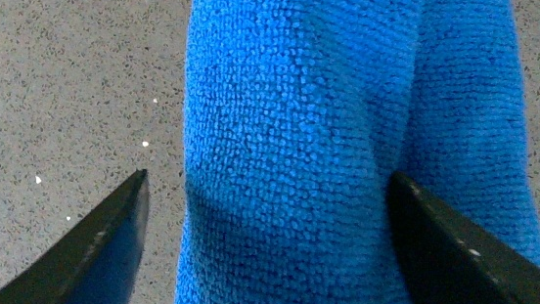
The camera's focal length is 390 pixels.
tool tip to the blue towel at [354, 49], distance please Around 42 millimetres
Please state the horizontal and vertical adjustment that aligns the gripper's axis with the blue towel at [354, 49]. Right: 20 millimetres and up: 36 millimetres
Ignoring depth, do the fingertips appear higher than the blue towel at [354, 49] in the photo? No
